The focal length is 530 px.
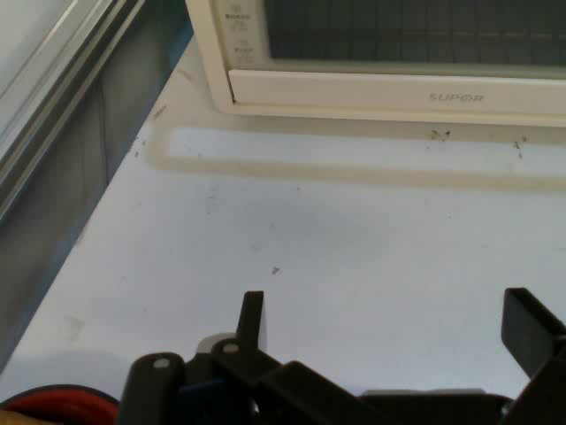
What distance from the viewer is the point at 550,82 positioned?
383 millimetres

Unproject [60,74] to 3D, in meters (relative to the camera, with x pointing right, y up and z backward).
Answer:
(-0.251, 0.155, -0.609)

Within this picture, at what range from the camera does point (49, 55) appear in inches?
24.00

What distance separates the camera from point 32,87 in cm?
58.6

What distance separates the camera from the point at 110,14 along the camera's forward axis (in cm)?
67.8

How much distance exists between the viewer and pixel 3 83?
1.859 ft

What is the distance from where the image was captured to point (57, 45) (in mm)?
619

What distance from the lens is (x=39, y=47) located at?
0.61 m

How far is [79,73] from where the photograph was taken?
63.5cm

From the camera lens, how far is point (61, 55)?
61.8 cm
